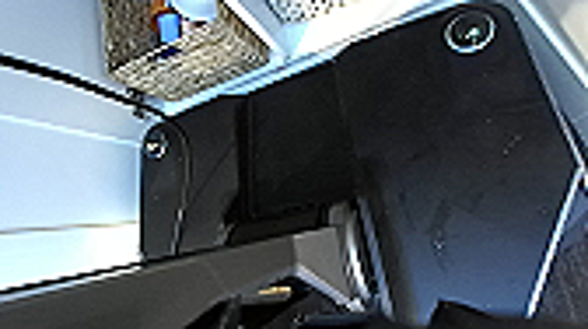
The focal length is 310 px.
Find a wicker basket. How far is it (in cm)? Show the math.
Location: (222, 50)
Endpoints: (106, 50), (267, 50)
Size in the image = 267 − 106 = 161 px
Actual size ≈ 37.0 cm
Depth = focal length × actual size ÷ size in the image = 310 × 37.0 ÷ 161 = 71.2 cm
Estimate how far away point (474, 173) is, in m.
0.359
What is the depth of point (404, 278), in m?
0.365
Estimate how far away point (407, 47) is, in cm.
42.8
